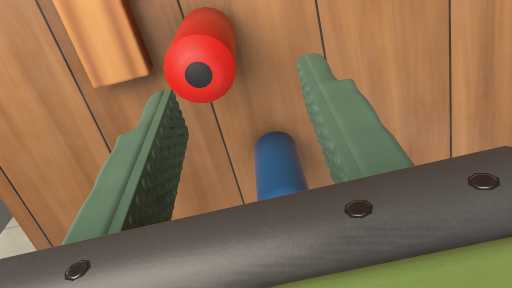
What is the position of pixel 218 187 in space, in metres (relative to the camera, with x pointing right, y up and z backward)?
(-0.050, -0.058, -0.543)

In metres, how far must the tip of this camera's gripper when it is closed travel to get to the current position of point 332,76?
0.05

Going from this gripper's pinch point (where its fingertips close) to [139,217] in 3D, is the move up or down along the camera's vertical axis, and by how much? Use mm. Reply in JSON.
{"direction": "down", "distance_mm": 41}

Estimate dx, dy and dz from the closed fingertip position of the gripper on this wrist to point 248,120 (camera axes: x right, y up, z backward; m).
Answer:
(-0.002, 0.008, -0.312)

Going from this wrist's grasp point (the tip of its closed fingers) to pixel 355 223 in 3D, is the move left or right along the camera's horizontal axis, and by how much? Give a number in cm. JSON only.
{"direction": "right", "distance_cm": 2.3}

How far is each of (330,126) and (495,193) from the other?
0.06 metres

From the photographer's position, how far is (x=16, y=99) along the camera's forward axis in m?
0.47

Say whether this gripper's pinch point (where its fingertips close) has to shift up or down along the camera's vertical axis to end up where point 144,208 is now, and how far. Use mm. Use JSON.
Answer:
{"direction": "down", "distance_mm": 39}

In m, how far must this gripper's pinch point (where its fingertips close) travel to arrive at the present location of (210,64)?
0.15

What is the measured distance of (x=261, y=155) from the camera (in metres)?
0.47

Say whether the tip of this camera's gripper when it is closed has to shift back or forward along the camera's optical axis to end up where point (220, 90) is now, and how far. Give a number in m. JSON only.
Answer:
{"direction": "forward", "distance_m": 0.159}

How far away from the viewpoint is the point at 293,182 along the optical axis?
40.6 centimetres

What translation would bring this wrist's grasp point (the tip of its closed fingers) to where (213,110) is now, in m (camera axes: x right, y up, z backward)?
(-0.044, 0.019, -0.304)

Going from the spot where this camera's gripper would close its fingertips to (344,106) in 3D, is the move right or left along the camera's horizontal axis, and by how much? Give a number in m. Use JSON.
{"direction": "right", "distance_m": 0.034}

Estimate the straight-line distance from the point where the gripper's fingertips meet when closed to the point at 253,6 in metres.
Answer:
0.28

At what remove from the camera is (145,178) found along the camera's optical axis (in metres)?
0.12

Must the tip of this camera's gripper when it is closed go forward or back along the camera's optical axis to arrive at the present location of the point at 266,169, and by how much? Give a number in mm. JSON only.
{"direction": "forward", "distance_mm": 252}

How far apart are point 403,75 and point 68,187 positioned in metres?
0.44

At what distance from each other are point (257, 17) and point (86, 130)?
244mm

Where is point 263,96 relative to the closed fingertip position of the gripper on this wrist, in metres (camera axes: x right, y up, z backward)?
(0.016, 0.035, -0.298)
